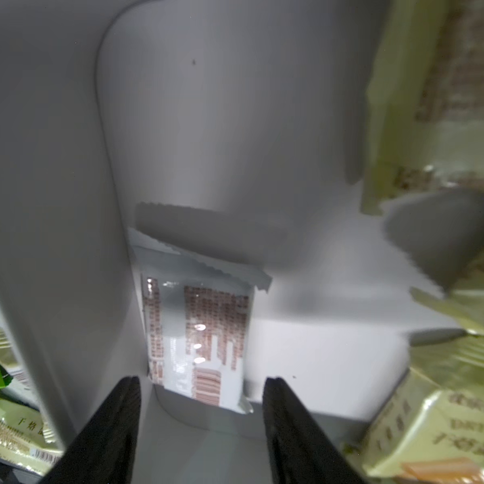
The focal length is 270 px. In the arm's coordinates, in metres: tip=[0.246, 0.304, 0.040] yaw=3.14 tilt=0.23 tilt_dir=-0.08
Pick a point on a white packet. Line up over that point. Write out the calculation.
White packet: pixel (196, 289)
Going straight down, the gripper lands at: (213, 362)
Error right in the picture ≈ -0.006 m
Error up in the picture ≈ 0.030 m
Picture right, in the arm's axes = (cos(yaw), sin(yaw)) = (cos(3.14), sin(3.14)) = (-1.000, 0.002)
Picture up, in the arm's axes = (-sin(yaw), cos(yaw)) = (-0.002, -1.000)
Move = error right · picture right + error up · picture up = -0.006 · (-1.000, 0.002) + 0.030 · (-0.002, -1.000) = (0.006, -0.030) m
Target = tip + move = (0.246, 0.304) + (0.006, -0.030) = (0.252, 0.274) m
Length of the move = √(0.006² + (-0.030)²) = 0.031 m
Already lined up (within 0.02 m)? 0.031 ≥ 0.02, so no
